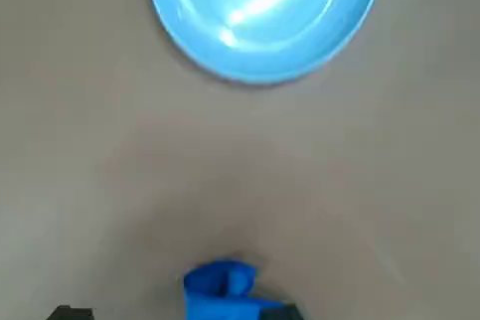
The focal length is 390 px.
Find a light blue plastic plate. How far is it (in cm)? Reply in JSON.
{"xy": [260, 17], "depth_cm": 34.3}
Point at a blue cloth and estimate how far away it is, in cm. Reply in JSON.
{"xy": [223, 317], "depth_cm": 37.2}
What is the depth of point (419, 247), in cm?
39.7
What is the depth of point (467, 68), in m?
0.356
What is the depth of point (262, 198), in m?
0.387
